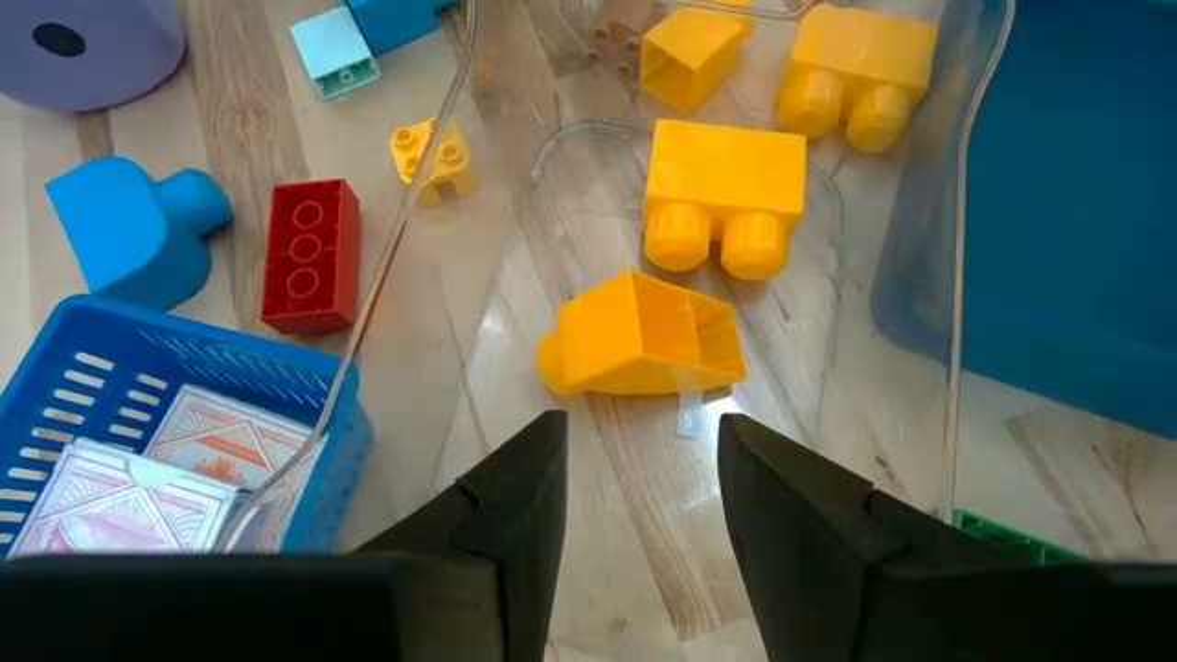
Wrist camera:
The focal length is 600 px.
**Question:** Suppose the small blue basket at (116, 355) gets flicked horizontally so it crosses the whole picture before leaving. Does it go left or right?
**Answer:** Right.

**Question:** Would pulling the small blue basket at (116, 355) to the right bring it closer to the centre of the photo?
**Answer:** Yes.

